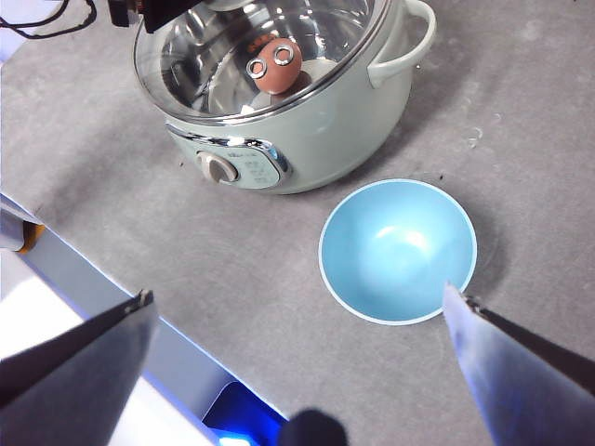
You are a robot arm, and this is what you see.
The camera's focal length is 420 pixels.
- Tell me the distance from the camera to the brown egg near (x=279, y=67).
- Its depth is about 15.8 inches.
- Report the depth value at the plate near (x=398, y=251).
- 14.7 inches or so.
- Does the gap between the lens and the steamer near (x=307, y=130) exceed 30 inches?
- no
